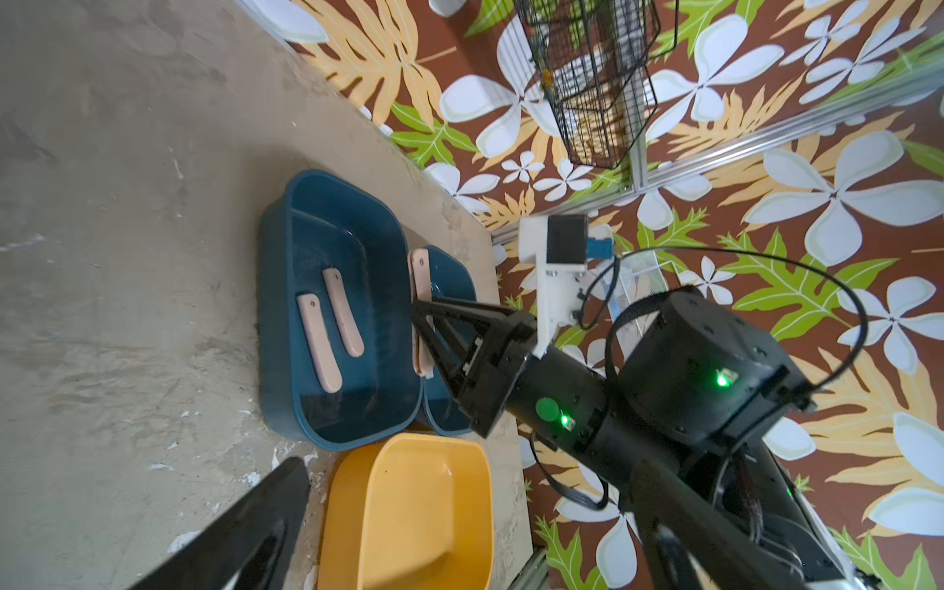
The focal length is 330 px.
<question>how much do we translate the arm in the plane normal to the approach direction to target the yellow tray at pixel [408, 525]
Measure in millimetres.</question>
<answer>74 mm left and 330 mm down</answer>
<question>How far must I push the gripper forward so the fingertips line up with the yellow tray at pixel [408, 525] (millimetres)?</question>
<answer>175 mm</answer>
